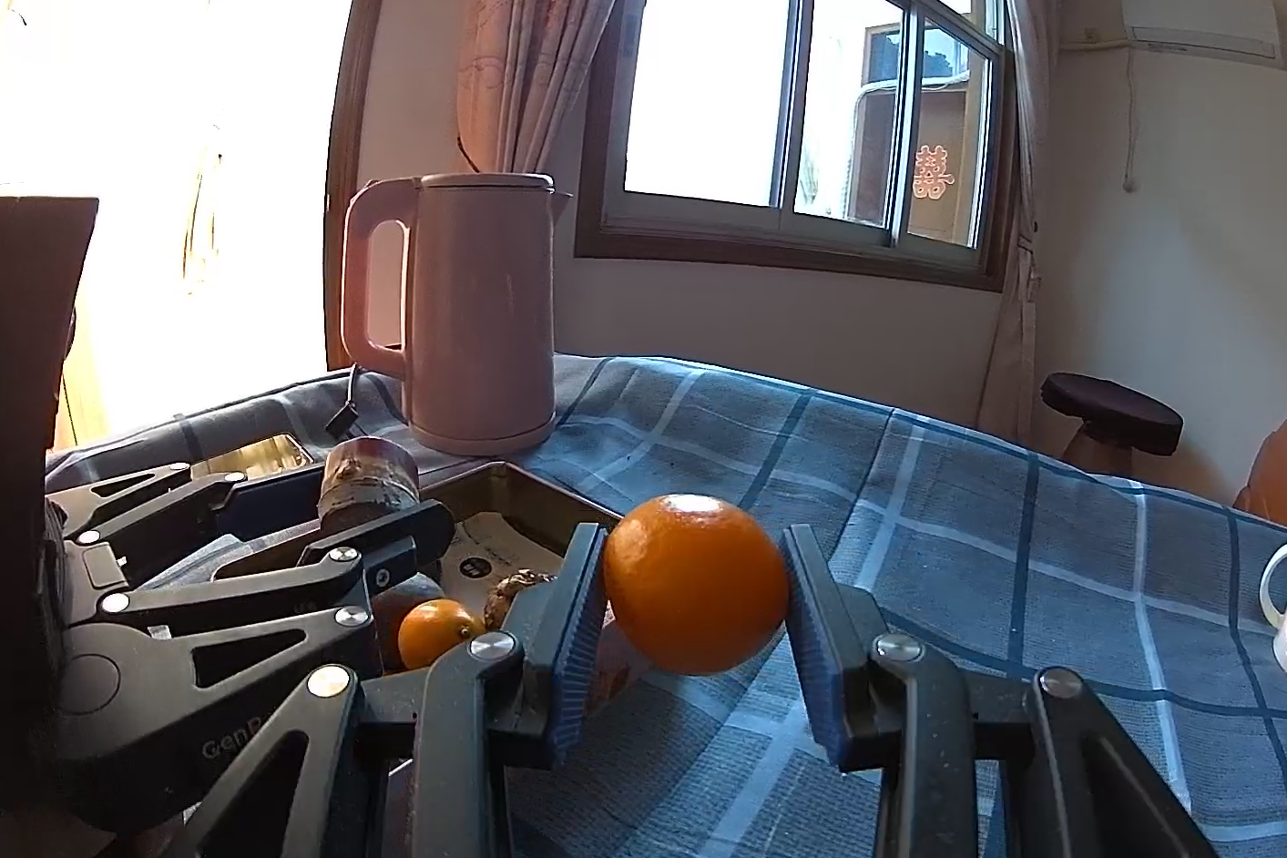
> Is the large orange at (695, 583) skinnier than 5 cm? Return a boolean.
true
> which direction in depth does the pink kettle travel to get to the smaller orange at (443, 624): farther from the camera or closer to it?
closer
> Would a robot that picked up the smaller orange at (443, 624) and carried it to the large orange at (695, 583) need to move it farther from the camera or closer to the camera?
closer
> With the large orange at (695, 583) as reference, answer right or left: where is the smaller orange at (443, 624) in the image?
left
